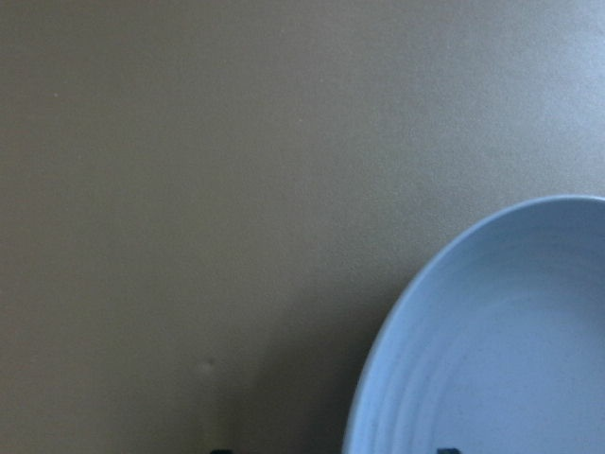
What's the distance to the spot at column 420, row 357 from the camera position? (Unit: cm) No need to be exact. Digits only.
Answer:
17
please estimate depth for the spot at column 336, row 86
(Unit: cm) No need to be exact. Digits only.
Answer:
20
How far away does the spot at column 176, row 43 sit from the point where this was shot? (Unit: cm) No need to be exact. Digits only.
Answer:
18
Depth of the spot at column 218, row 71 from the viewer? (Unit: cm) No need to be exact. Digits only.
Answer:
18
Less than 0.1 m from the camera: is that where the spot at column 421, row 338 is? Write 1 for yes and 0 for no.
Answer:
0
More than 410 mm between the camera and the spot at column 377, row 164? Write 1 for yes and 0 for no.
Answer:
0
